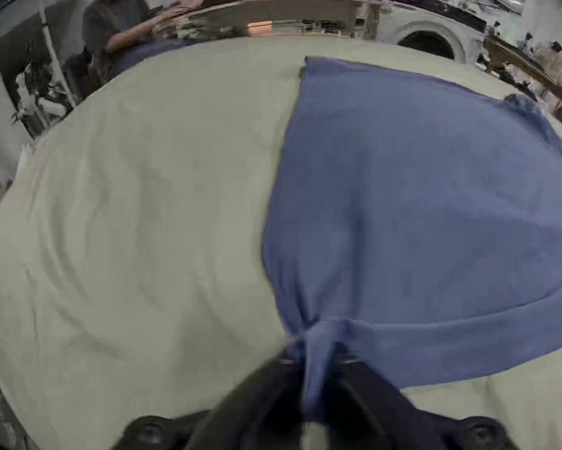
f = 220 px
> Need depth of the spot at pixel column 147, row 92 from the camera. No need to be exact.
34 cm
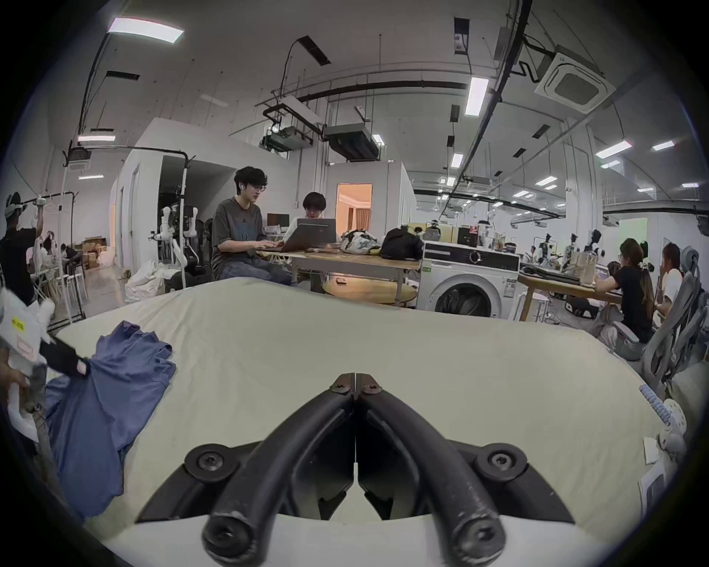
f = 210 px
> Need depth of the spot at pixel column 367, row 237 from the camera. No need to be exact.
123 cm
